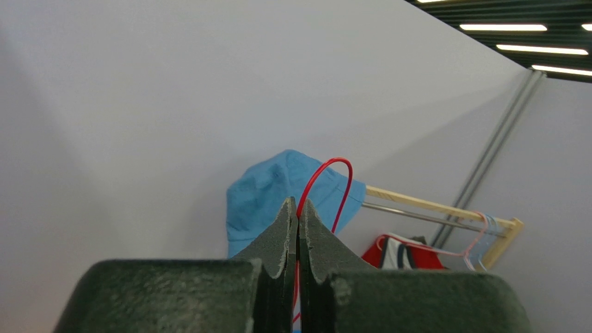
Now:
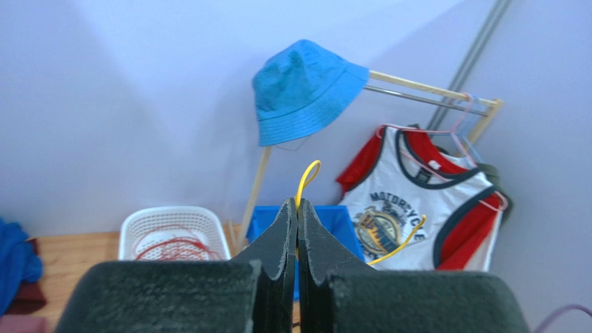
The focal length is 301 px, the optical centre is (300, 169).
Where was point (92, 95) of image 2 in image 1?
[43, 191]
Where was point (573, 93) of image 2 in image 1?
out of view
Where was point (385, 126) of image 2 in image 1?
[386, 237]
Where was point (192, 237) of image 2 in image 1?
out of view
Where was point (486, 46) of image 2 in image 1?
[496, 158]
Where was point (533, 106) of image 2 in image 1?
[559, 233]
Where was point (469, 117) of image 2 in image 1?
[485, 240]
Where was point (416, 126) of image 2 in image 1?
[422, 240]
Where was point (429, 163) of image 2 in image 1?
hidden
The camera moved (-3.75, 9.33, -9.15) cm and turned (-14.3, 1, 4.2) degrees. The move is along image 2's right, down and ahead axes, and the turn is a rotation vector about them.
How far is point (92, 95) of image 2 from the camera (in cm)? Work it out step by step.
In image 1: (43, 191)
Lens distortion: small
Without the rotation = (43, 191) rotated by (14.3, -1, -4.2) degrees = (32, 135)
Parallax in x = 32 - 92 = -60 px
Pixels from centre = 32 - 300 = -268 px
Depth = (focal length × move right - pixels from centre × move ahead) / parallax = (301 × (-3.75) - (-268) × (-9.15)) / (-60) = (-1128.75 - 2452.2) / (-60) = -3580.95 / (-60) = 59.7 cm
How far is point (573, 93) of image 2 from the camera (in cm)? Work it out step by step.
In image 1: out of view, so can't triangulate
Estimated depth ≈ 67.7 cm
